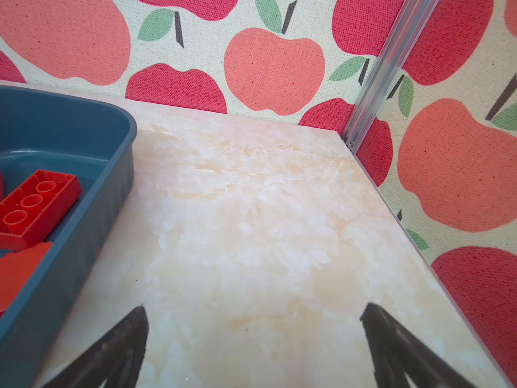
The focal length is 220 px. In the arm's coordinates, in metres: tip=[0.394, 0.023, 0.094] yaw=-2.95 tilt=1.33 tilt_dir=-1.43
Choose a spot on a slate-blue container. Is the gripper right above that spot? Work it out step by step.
Slate-blue container: at (113, 173)
Spot straight below the gripper: (229, 371)
Gap right in the image ~ -0.101 m
Gap up in the image ~ 0.094 m
Image right, in the arm's axes = (cos(yaw), sin(yaw)) = (cos(-2.95), sin(-2.95)) = (-0.982, -0.190)
Image up, in the arm's axes = (-sin(yaw), cos(yaw)) = (0.190, -0.982)
Move = gap right * image right + gap up * image up = -0.101 * (-0.982, -0.190) + 0.094 * (0.190, -0.982) = (0.117, -0.073) m
Target = tip + move = (0.394, 0.023) + (0.117, -0.073) = (0.511, -0.050) m
Length of the move = sqrt(0.117**2 + (-0.073)**2) = 0.138 m
Lined up (within 0.02 m)? 0.138 >= 0.02, so no
